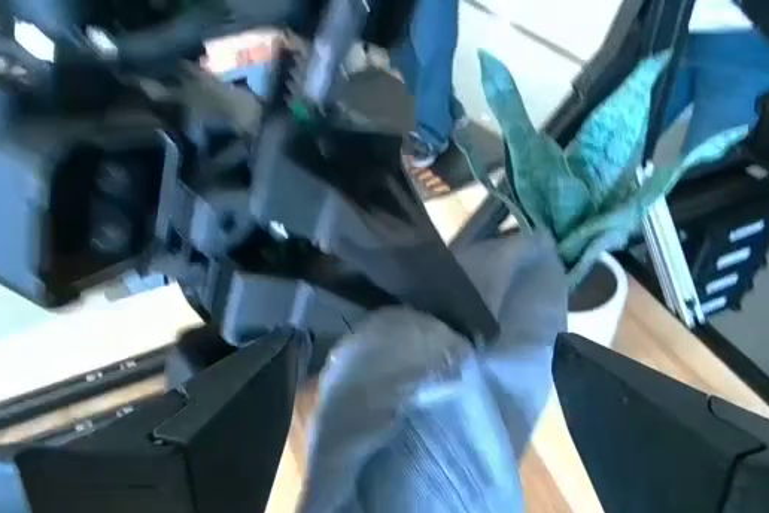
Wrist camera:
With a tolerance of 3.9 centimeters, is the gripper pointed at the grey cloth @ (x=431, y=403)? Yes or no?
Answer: Yes.
